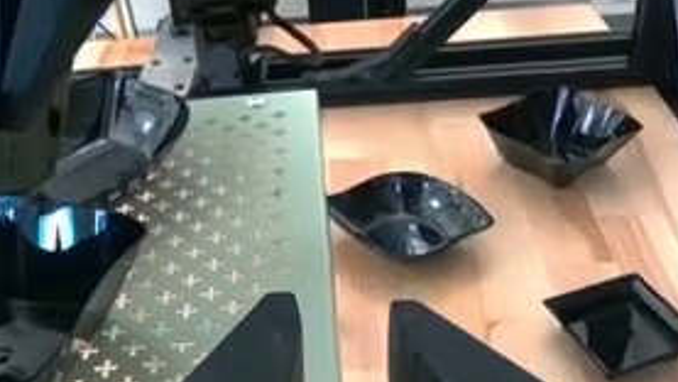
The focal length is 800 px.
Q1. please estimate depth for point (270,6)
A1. 26.2in

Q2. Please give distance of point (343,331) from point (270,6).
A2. 12.4in

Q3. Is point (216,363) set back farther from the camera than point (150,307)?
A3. no

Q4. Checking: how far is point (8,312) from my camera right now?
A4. 10.6in

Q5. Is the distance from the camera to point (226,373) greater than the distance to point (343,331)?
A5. no

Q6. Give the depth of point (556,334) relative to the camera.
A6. 18.1in

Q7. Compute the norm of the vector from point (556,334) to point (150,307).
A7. 10.5in

